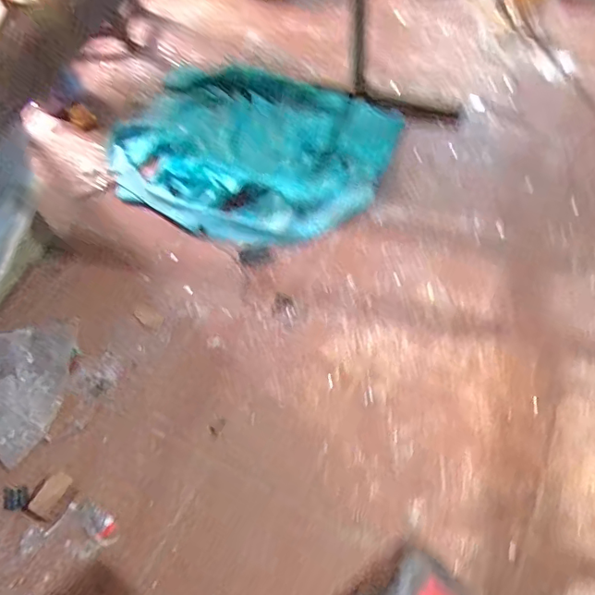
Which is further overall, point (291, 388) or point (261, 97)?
point (261, 97)

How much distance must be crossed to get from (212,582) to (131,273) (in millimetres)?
791

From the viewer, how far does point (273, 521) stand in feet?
3.450

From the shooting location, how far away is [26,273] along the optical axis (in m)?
1.427

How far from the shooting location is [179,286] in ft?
4.623

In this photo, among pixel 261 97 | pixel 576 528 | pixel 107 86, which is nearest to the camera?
pixel 576 528

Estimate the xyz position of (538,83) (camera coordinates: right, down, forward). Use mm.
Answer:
(771, -685, 1732)

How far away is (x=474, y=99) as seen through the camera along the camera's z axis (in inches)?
69.84

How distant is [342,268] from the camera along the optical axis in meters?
1.378

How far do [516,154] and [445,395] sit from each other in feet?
2.694

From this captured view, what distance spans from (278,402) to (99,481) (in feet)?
1.324

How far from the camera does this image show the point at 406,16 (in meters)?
2.201

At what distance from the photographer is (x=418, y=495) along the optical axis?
1050mm

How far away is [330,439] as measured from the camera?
1121mm

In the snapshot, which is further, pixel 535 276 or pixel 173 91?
pixel 173 91

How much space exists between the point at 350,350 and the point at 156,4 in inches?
69.99

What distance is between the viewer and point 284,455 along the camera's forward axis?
3.631ft

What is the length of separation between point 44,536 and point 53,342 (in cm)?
44.2

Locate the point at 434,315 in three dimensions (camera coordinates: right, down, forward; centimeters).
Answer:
(32.5, 4.3, 128.2)

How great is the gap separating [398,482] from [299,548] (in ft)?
0.748

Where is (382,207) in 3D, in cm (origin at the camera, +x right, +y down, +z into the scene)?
(23.4, -24.7, 148.0)

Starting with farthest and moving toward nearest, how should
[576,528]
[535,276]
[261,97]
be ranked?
1. [261,97]
2. [535,276]
3. [576,528]

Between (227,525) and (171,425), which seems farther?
(171,425)
